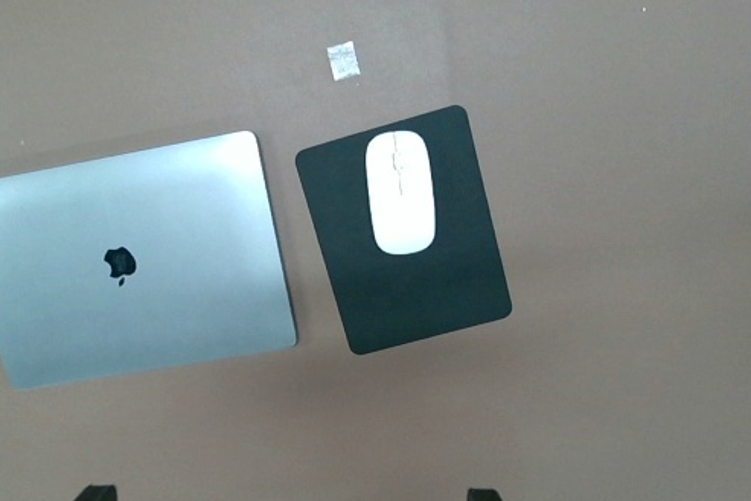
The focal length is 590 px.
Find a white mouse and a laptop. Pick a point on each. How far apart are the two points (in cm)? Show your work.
White mouse: pixel (398, 165), depth ≈ 54.6 cm
Laptop: pixel (124, 264), depth ≈ 56.8 cm
Offset in the image plane ≈ 27.7 cm
Depth offset = 56.8 - 54.6 = 2.2 cm
Total distance = √(offset in the image plane² + depth offset²) = √(27.7² + 2.2²) = 27.8 cm
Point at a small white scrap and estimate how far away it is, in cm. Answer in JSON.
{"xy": [345, 66], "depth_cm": 53.2}
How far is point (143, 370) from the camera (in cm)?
59.9
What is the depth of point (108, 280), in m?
0.572
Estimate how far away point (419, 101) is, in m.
0.535
